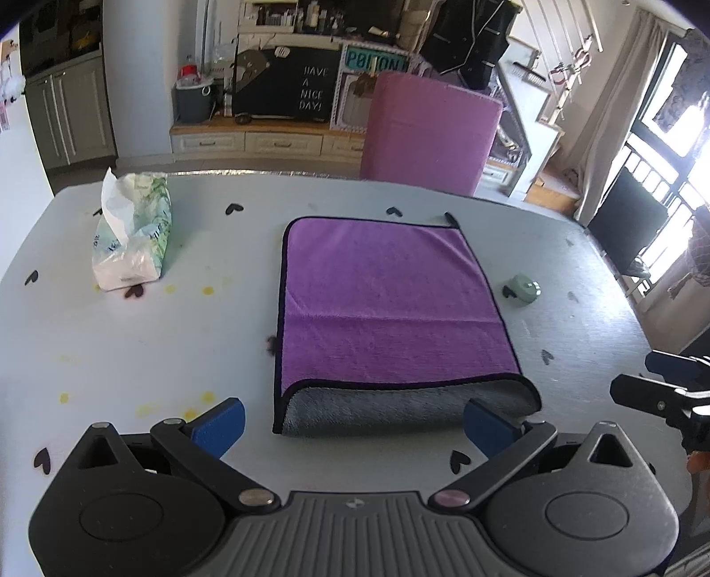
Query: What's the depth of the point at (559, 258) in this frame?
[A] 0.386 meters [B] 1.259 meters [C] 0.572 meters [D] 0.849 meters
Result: [C] 0.572 meters
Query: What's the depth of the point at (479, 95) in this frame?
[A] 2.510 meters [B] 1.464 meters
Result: [B] 1.464 meters
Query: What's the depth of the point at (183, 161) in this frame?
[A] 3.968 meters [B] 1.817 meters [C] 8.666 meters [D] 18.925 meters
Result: [B] 1.817 meters
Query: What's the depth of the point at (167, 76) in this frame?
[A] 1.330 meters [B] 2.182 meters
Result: [A] 1.330 meters
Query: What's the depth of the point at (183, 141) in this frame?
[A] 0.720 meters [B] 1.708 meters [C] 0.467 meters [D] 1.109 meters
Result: [B] 1.708 meters
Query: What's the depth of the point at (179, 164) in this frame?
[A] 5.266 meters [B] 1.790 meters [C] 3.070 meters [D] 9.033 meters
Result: [B] 1.790 meters
